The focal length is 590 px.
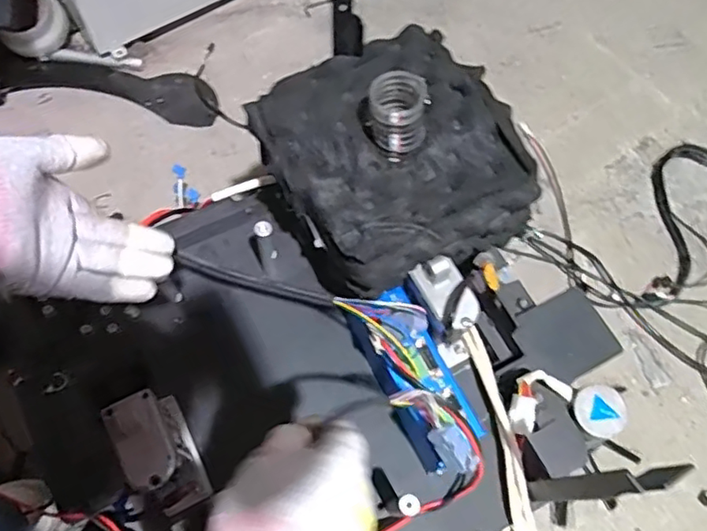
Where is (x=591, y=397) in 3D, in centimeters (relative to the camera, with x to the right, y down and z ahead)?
(24.3, 13.4, 60.1)

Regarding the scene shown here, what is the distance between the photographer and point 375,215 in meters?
0.471

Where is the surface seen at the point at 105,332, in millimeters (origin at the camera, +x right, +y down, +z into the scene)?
(-245, 66, 572)

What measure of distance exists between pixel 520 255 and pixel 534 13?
1.496 feet

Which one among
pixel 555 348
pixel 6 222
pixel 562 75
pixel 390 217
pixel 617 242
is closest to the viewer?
pixel 6 222

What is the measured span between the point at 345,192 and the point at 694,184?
2.122 ft

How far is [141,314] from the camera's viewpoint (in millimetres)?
581

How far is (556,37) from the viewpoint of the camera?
0.980 m

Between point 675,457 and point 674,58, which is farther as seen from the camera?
point 674,58

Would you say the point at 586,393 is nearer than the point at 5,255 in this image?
No

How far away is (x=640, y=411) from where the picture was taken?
28.95 inches

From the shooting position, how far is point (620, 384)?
0.743 m

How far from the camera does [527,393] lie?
55.5cm

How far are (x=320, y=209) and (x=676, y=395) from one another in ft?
1.824

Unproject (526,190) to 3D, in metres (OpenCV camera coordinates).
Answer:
(0.146, -0.064, 0.499)

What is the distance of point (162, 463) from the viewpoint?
0.429 metres

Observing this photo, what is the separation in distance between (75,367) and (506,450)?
41.7 centimetres

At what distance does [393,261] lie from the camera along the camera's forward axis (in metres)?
0.471

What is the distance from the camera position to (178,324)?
1.910 ft

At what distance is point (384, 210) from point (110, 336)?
0.306 m

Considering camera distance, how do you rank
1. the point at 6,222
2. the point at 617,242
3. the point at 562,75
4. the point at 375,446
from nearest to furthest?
the point at 6,222
the point at 375,446
the point at 617,242
the point at 562,75

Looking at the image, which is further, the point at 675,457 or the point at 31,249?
the point at 675,457

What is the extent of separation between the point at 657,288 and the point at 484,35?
491 mm
